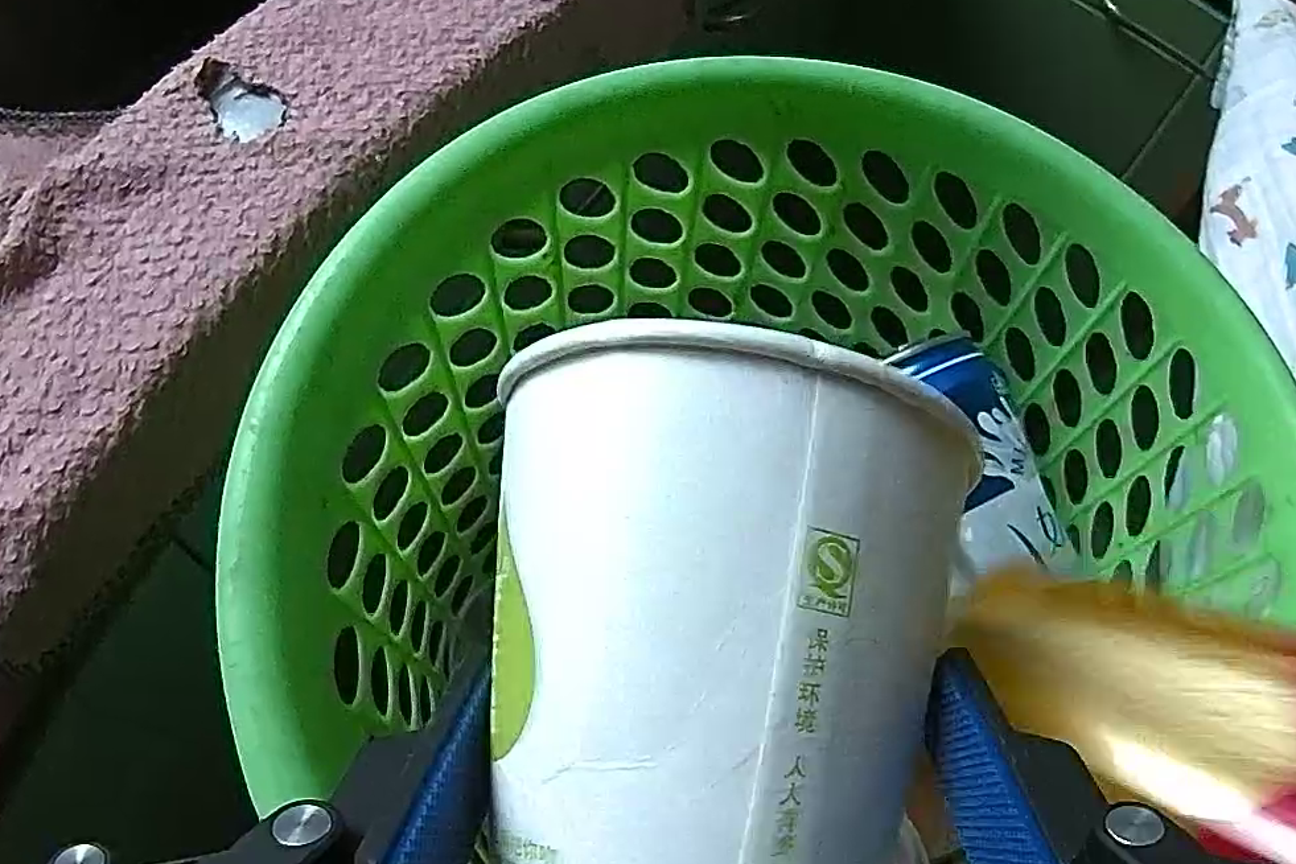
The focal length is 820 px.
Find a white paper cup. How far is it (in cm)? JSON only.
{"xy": [729, 511], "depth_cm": 9.0}
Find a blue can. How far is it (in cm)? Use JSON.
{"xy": [1009, 523], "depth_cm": 22.4}
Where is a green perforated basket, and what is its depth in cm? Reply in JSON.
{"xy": [855, 208], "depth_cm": 24.8}
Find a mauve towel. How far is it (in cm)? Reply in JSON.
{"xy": [77, 284], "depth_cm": 16.7}
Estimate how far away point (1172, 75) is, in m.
0.570
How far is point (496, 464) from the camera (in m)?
0.251
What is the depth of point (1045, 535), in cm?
22.7
